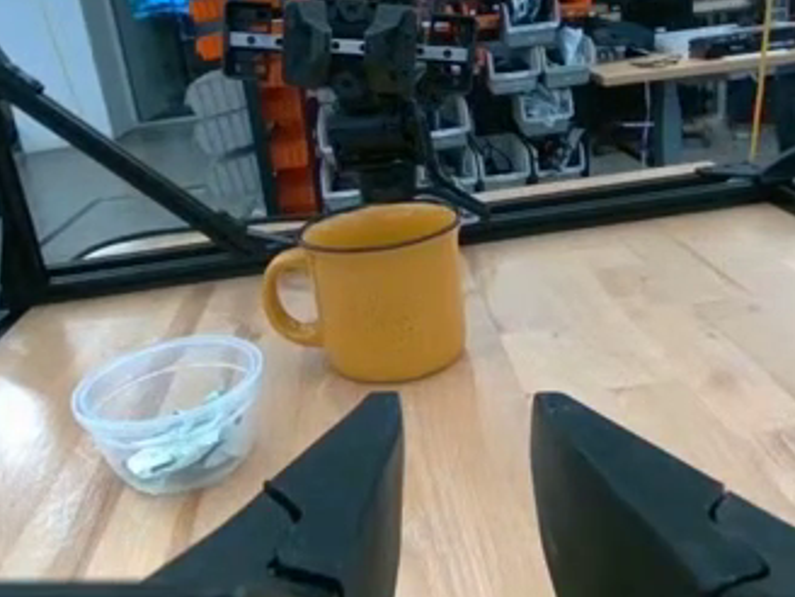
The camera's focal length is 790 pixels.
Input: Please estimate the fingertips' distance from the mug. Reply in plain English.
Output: I'd put it at 14.3 inches.
